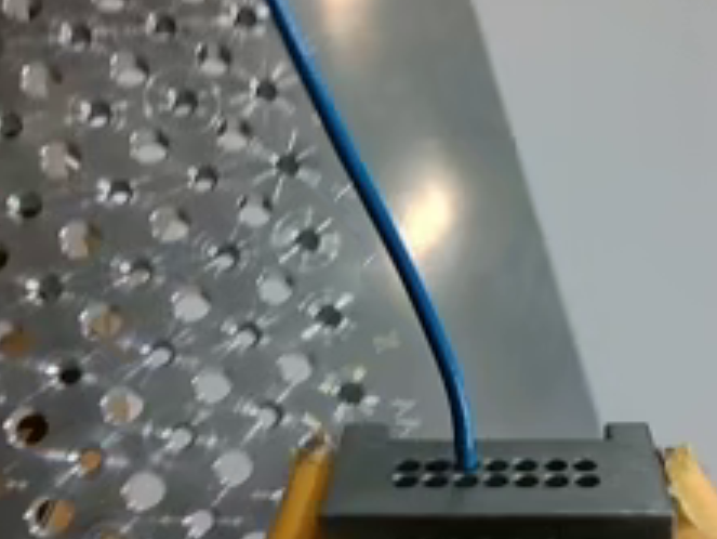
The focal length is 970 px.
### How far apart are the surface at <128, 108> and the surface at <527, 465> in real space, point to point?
16.0 cm

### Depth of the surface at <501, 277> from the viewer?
25.2 cm

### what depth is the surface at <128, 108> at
24.8 cm

